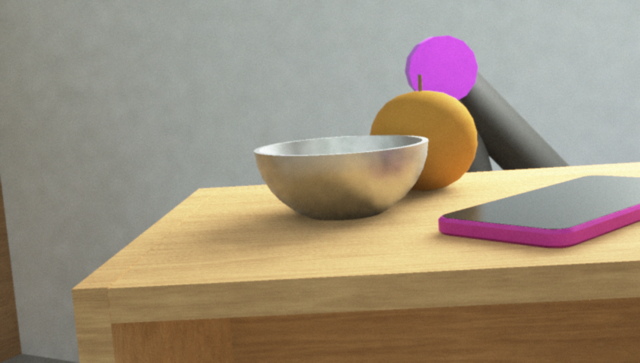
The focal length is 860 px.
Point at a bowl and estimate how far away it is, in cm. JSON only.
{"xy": [343, 174], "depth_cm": 42.1}
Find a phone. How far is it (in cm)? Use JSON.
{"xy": [552, 213], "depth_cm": 38.7}
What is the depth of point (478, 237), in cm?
38.0
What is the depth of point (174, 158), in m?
3.821
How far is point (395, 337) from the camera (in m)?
0.609
